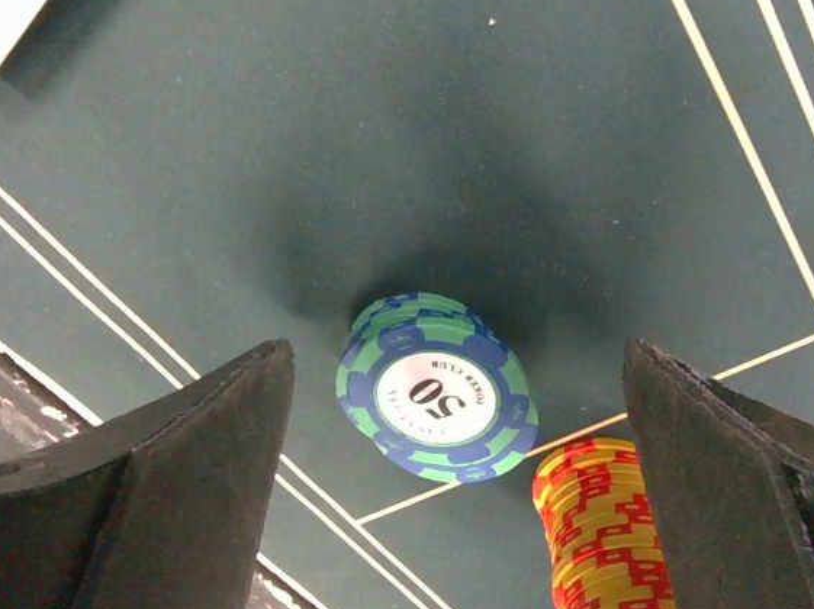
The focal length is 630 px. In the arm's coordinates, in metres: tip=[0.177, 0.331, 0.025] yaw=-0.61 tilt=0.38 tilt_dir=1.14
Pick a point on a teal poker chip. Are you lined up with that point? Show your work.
Teal poker chip: at (430, 382)
Where the gripper would land: (453, 386)
Error right in the picture: about -0.004 m
Error up in the picture: about 0.008 m
Picture right, in the arm's axes = (cos(yaw), sin(yaw)) = (cos(-0.61), sin(-0.61)) = (0.820, -0.573)
Picture up, in the arm's axes = (-sin(yaw), cos(yaw)) = (0.573, 0.820)
Move = error right * picture right + error up * picture up = -0.004 * (0.820, -0.573) + 0.008 * (0.573, 0.820) = (0.001, 0.009) m
Target = tip + move = (0.177, 0.331) + (0.001, 0.009) = (0.178, 0.340) m
Length of the move = sqrt(0.001^2 + 0.009^2) = 0.009 m
Lined up (within 0.02 m)? 0.009 < 0.02, so yes
